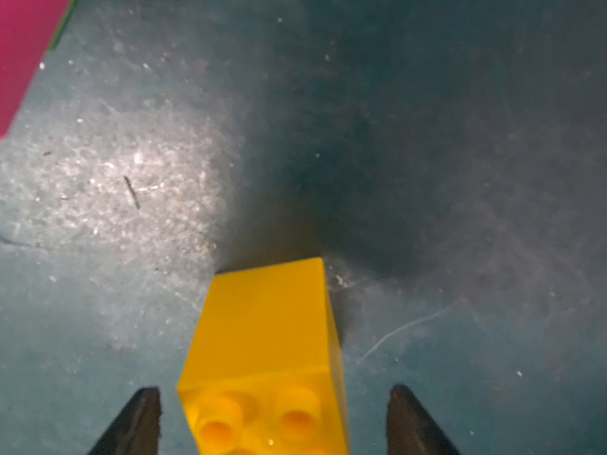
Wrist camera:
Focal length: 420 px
**alignment move for the yellow cube? In centimetres, please.**
0.0 centimetres to the left, 1.7 centimetres up

